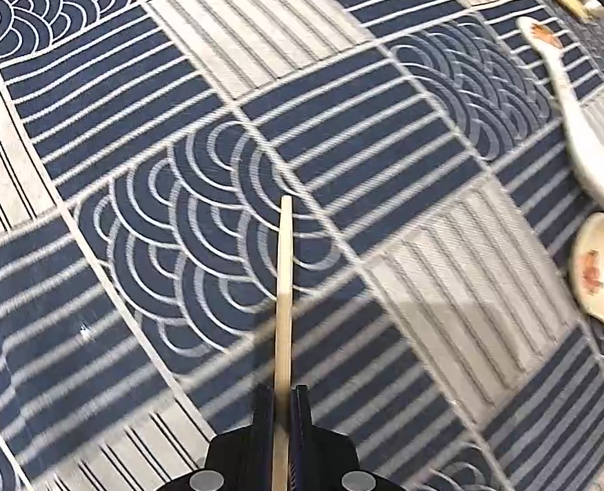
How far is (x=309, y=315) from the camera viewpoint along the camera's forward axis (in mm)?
127

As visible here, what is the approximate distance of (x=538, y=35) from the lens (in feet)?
0.61

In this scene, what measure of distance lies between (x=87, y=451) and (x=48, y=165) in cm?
9.4

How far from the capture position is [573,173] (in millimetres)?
166

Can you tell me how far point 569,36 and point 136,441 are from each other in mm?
294

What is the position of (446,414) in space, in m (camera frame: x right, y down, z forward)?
(0.049, 0.055, 0.127)

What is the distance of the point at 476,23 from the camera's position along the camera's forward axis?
0.18 m

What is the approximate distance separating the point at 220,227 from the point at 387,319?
59mm

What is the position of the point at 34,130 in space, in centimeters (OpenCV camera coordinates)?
(-9.4, -4.4, 12.6)

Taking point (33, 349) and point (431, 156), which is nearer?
point (33, 349)

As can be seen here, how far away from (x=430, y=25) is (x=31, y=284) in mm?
191

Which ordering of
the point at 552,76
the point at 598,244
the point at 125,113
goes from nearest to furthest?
the point at 125,113 → the point at 598,244 → the point at 552,76

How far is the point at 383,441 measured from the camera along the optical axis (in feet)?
0.40

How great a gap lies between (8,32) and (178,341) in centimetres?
15.3

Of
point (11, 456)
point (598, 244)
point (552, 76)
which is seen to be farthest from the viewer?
point (552, 76)

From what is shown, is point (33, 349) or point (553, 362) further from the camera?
point (553, 362)

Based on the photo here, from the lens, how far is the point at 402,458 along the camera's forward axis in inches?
4.74

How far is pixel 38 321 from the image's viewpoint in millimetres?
111

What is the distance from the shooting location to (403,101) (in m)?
0.15

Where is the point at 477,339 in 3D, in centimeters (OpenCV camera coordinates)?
(6.1, 3.1, 13.5)

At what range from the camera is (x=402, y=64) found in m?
0.16

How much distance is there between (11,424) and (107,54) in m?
0.13

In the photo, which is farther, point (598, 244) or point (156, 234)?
point (598, 244)
